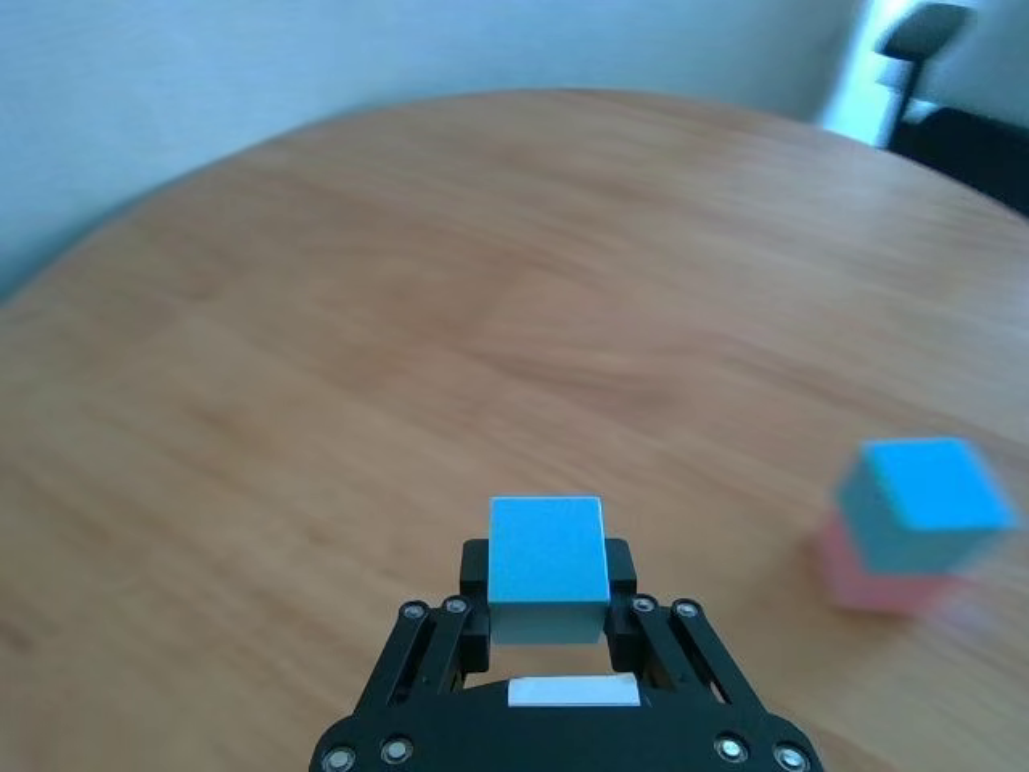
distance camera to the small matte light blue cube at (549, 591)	15.4 centimeters
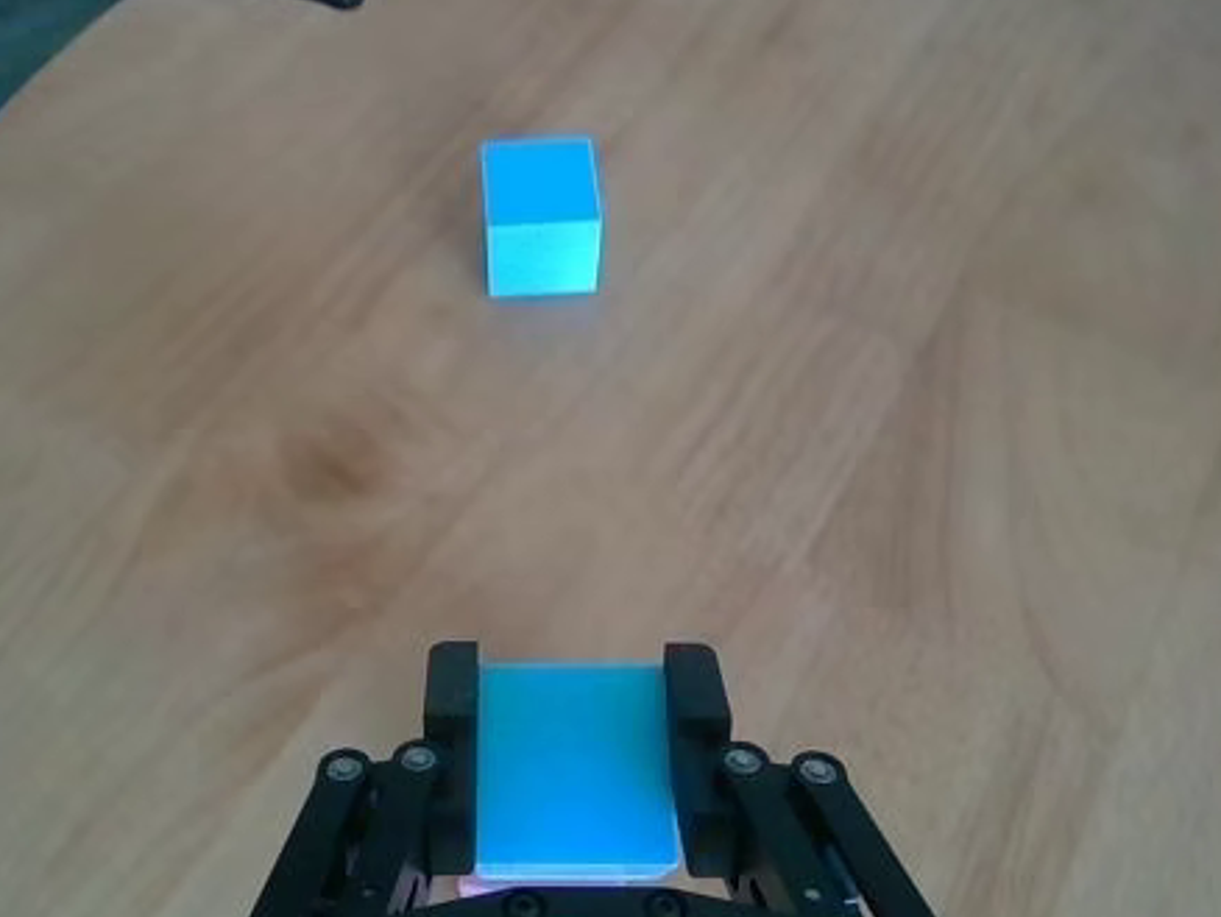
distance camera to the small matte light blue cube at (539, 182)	29.0 centimeters
